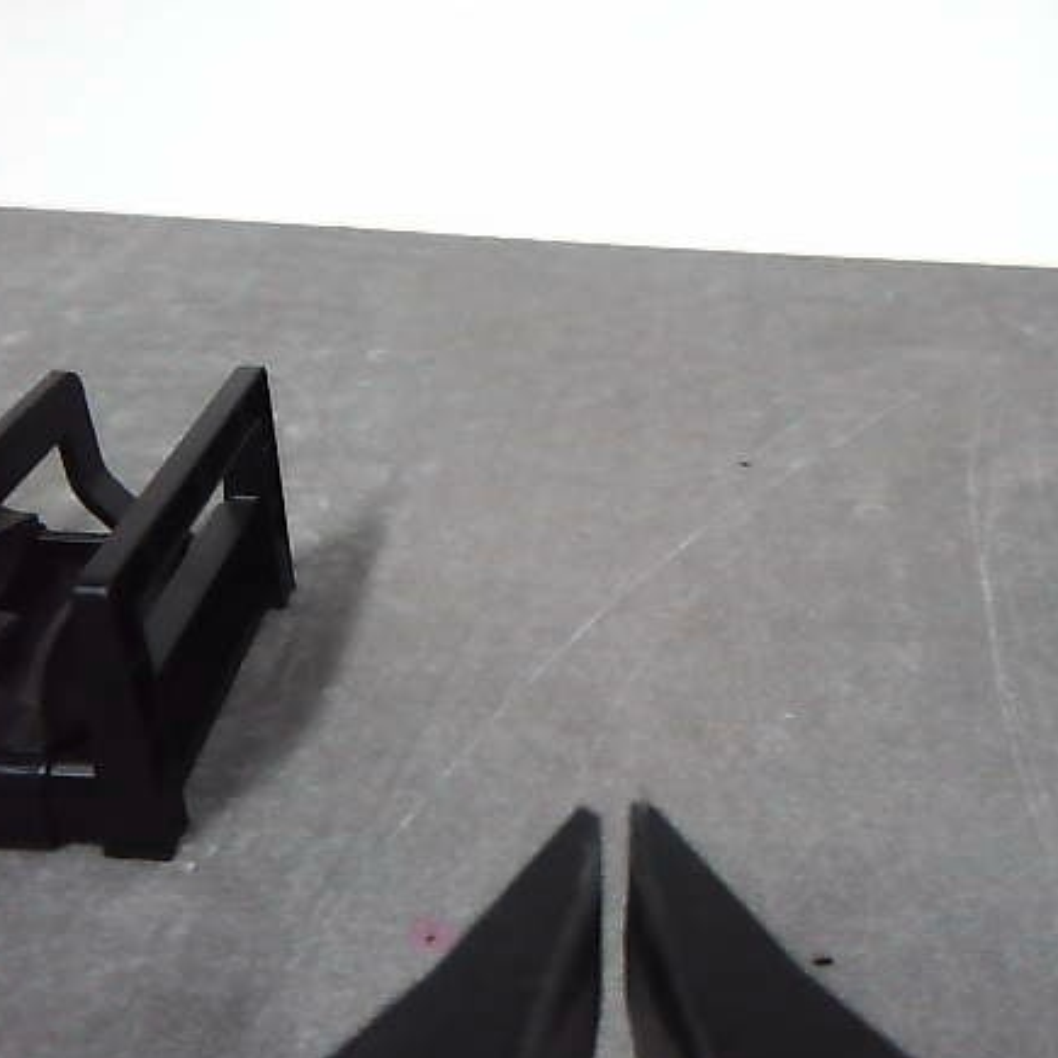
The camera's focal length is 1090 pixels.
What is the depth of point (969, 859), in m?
0.281
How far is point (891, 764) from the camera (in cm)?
30.9
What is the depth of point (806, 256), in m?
0.700
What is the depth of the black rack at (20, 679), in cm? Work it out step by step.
Real size: about 13.0 cm
Opposite edges: (51, 844), (54, 372)
Size in pixels = sqrt((54 - 51)^2 + (844 - 372)^2) = 472 px
Depth = focal length * real size / size in pixels = 1090 * 13.0 / 472 = 30.0 cm
